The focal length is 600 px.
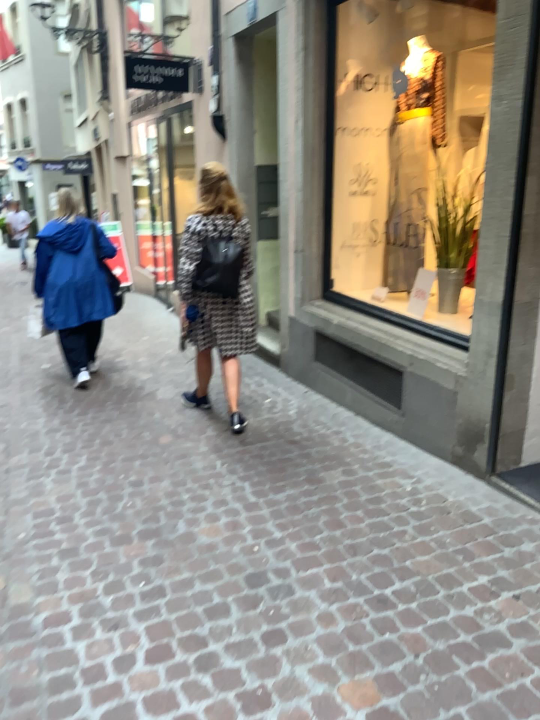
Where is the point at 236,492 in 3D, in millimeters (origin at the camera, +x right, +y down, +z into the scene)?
(-160, 688, 2963)

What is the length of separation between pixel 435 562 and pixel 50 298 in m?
3.62

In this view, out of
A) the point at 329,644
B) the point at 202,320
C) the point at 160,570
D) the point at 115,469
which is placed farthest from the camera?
the point at 202,320

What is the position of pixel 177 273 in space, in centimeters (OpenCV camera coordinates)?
(-55, -47, 362)

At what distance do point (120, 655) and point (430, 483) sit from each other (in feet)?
5.38

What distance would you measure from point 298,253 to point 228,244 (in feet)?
3.21

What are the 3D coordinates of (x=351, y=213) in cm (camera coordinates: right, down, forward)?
(62, -104, 455)

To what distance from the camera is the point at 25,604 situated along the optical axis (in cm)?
219

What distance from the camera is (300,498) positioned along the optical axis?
2.87 metres

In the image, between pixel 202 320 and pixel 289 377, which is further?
pixel 289 377

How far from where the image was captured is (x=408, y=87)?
12.6ft

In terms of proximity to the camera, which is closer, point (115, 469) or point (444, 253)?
point (115, 469)

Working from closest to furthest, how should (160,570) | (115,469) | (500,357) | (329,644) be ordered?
(329,644) → (160,570) → (500,357) → (115,469)

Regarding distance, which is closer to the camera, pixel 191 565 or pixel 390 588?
pixel 390 588

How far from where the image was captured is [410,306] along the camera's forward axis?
3969 mm

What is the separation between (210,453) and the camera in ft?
11.4

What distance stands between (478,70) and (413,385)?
296 centimetres

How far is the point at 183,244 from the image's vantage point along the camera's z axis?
3.59 m

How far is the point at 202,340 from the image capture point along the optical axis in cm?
377

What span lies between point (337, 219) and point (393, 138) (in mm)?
769

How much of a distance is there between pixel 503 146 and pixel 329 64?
209 cm

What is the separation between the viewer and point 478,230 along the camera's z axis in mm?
2785

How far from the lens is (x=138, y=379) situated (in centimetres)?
494
